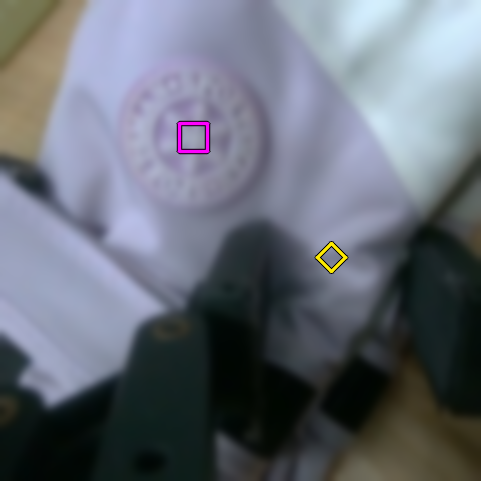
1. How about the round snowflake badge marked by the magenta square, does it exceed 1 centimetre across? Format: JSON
{"estimate": true}
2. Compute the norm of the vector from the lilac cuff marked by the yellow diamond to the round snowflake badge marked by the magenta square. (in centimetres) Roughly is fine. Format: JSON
{"estimate_cm": 4}
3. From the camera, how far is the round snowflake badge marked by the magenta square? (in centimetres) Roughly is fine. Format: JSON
{"estimate_cm": 9}
